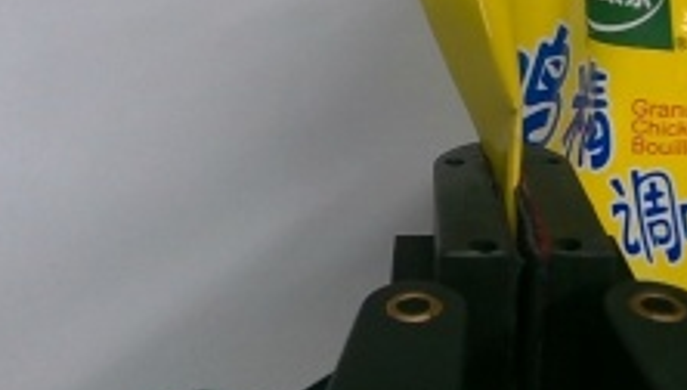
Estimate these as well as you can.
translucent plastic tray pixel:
not visible
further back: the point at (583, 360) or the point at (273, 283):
point at (273, 283)
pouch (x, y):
(657, 82)
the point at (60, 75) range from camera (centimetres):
18
